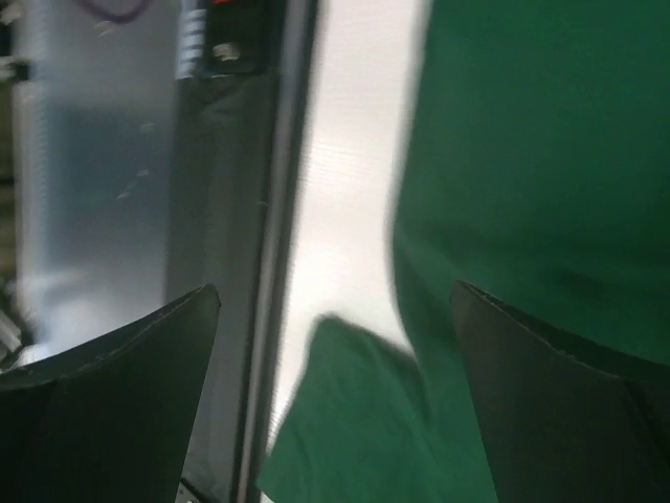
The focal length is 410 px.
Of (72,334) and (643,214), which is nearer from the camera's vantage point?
(643,214)

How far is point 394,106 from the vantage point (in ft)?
0.839

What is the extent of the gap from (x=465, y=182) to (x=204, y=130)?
0.804ft

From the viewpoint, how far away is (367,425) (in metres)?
0.286

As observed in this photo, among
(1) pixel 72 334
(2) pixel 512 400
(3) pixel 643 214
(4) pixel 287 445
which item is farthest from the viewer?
(1) pixel 72 334

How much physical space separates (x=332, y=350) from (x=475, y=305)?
0.189 meters

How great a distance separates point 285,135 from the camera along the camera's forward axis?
0.312 m

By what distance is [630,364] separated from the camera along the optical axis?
0.074 meters

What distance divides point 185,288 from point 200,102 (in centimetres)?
17.7

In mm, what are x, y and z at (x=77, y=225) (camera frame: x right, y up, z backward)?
(-349, 29, -543)

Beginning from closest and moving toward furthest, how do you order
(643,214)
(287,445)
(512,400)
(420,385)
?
1. (512,400)
2. (643,214)
3. (420,385)
4. (287,445)

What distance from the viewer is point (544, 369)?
87 mm

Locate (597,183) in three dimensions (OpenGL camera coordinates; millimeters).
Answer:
(122, 30, -191)

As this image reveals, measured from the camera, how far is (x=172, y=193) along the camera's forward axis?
0.405 metres

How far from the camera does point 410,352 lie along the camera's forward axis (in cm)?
26.5

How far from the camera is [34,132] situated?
0.600m

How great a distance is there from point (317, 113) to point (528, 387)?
0.242 meters

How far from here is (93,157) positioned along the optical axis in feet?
1.629

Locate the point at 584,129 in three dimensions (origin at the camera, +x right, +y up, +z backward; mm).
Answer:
(117, 56, -192)

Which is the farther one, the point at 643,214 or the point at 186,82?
the point at 186,82

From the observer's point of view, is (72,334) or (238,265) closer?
(238,265)

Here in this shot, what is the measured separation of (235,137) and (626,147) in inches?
10.77

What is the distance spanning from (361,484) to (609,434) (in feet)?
0.884
